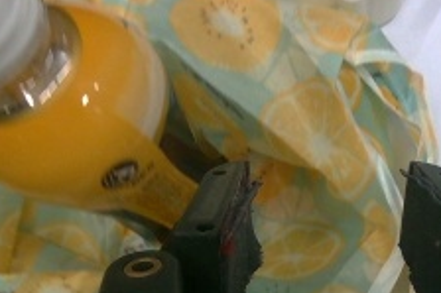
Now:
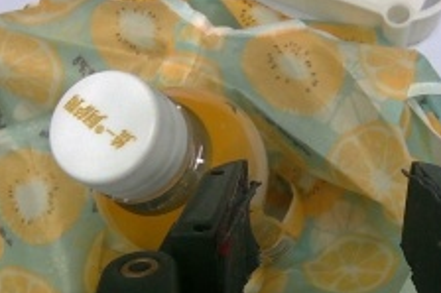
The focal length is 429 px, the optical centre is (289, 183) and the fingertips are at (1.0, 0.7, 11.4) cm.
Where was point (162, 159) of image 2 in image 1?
out of view
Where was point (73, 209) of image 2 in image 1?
out of view
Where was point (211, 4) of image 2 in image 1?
out of view
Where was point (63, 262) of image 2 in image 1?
out of view
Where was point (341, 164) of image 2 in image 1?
[275, 125]
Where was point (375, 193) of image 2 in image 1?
[313, 159]
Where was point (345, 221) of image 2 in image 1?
[293, 208]
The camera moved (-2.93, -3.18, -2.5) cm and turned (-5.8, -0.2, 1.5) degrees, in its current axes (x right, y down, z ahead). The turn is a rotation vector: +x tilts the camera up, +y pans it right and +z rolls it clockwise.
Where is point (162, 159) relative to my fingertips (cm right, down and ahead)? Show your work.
Match in image 1: out of view, so can't triangulate
Estimated depth ≈ 10.5 cm
Right of the camera = (x - centre x) * depth / focal length = (162 - 289) * 10.5 / 429 = -3.1 cm
Down from the camera = (y - centre y) * depth / focal length = (159 - 183) * 10.5 / 429 = -0.6 cm
Offset = (right, down, depth) - fingertips = (-3.1, -0.6, 10.5) - (1.0, 0.7, 11.4) = (-4.1, -1.3, -0.9) cm
Between the fingers? maybe
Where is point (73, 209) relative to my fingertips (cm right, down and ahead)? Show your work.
Match in image 1: out of view, so can't triangulate
Estimated depth ≈ 21.7 cm
Right of the camera = (x - centre x) * depth / focal length = (73 - 289) * 21.7 / 429 = -10.9 cm
Down from the camera = (y - centre y) * depth / focal length = (209 - 183) * 21.7 / 429 = 1.3 cm
Offset = (right, down, depth) - fingertips = (-10.9, 1.3, 21.7) - (1.0, 0.7, 11.4) = (-11.9, 0.6, 10.3) cm
Between the fingers? no
